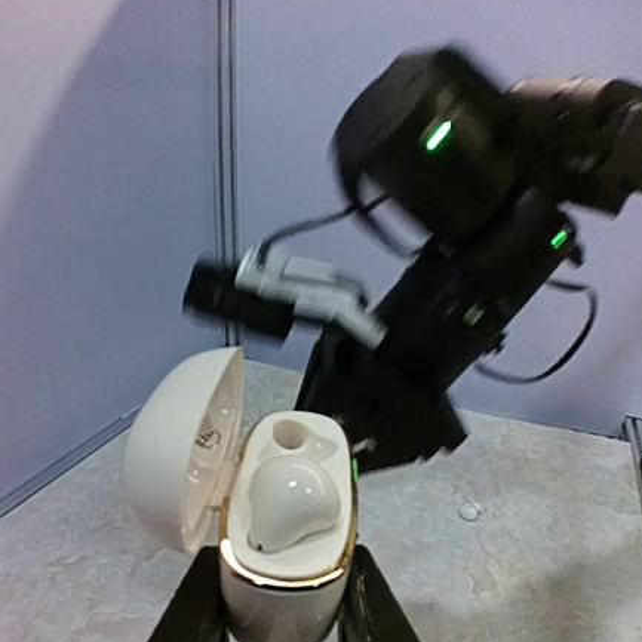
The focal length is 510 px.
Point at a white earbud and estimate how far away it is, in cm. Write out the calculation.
Pixel: (292, 494)
Opposite edges: (251, 504), (340, 504)
Span in pixels = 340 - 251 = 89 px
Real span ~ 1.4 cm
Depth = focal length * real span / span in pixels = 510 * 1.4 / 89 = 8.0 cm
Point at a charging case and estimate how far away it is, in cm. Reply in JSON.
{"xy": [190, 464], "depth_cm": 7.4}
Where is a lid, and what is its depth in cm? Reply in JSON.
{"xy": [184, 433], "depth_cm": 7.5}
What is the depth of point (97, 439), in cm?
67.6
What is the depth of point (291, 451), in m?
0.086
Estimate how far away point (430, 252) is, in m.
0.230
